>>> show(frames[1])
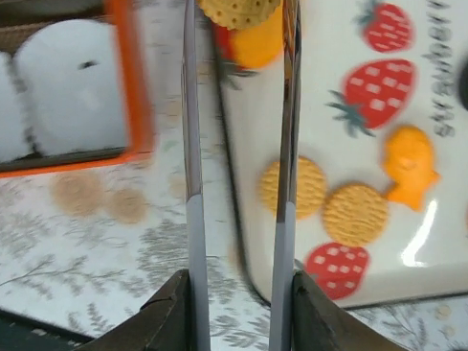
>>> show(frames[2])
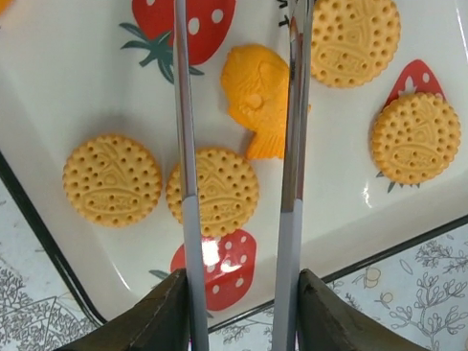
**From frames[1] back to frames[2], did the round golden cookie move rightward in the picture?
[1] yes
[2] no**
[2]

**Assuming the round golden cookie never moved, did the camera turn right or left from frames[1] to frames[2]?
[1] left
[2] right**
[2]

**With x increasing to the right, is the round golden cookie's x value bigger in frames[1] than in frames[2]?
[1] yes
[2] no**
[1]

